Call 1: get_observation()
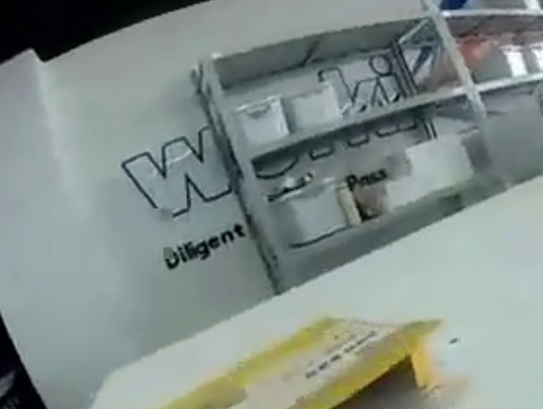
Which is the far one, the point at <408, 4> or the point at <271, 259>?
the point at <408, 4>
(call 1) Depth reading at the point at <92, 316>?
7.8 feet
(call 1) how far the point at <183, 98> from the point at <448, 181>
5.9 feet
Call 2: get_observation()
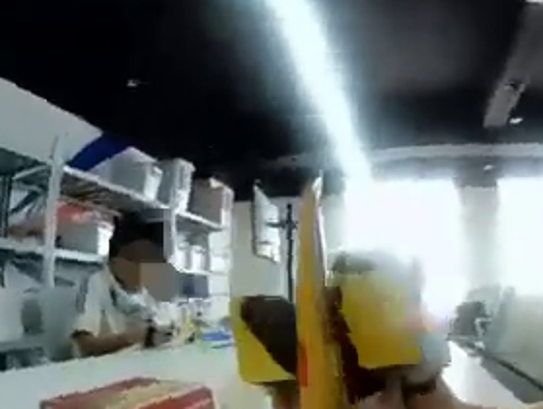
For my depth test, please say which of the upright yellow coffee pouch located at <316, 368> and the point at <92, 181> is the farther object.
the point at <92, 181>
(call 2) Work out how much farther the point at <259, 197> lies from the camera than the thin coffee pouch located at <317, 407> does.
7.0 feet
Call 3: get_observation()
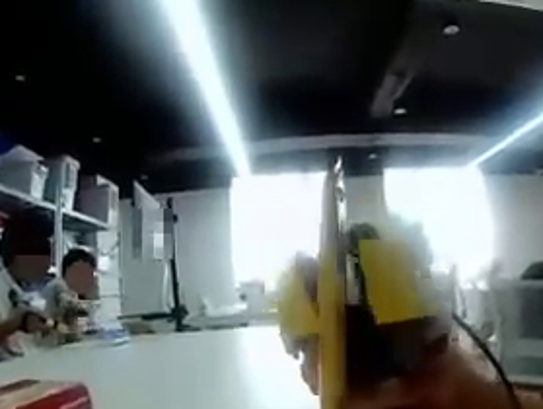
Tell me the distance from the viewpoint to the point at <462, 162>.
16.2 feet
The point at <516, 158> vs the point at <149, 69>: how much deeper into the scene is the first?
4.7 feet
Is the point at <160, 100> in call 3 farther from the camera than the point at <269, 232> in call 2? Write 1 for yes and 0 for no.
1
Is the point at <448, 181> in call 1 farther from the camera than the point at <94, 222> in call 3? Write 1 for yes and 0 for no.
0
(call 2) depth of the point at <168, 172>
13.0 feet
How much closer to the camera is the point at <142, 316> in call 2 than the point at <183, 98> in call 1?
3.6 feet
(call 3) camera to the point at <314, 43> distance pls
10.4 feet
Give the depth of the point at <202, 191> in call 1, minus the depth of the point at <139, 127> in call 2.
-4.5 feet
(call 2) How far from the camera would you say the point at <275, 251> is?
7.9 feet
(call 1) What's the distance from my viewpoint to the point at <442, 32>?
7.7 feet
